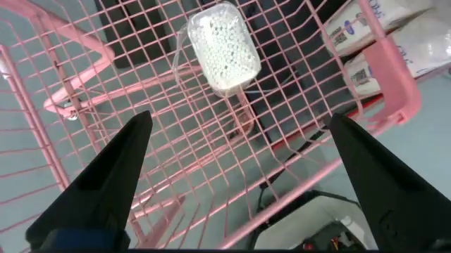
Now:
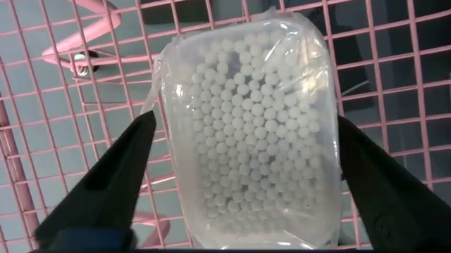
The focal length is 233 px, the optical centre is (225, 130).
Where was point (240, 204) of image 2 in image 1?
[226, 73]
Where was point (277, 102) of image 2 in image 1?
[228, 33]
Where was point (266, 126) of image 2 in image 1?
[227, 42]
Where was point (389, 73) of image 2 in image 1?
[292, 44]
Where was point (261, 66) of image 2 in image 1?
[221, 22]
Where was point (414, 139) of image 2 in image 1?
[318, 75]
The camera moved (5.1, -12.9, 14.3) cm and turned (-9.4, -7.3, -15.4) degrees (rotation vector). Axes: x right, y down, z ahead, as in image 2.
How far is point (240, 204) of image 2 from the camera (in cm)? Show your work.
Same point in image 1: (226, 73)
Lens distortion: small
Corrected for the turn = (226, 73) rotated by (9.4, 7.3, 15.4) degrees = (278, 36)
Parallax in y = 36 - 204 = -168 px
Pixels from centre = 36 - 130 = -94 px
Depth = (focal length · move down - pixels from centre · move ahead) / parallax = (233 · (-12.9) - (-94) · 14.3) / (-168) = (-3005.7 - (-1344.2)) / (-168) = -1661.5 / (-168) = 9.9 cm
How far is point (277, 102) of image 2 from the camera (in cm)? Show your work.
Same point in image 1: (228, 33)
Lens distortion: small
Corrected for the turn = (228, 33) rotated by (9.4, 7.3, 15.4) degrees = (293, -8)
Parallax in y = -8 - 102 = -110 px
Pixels from centre = -8 - 130 = -138 px
Depth = (focal length · move down - pixels from centre · move ahead) / parallax = (233 · (-12.9) - (-138) · 14.3) / (-110) = (-3005.7 - (-1973.4)) / (-110) = -1032.3 / (-110) = 9.4 cm
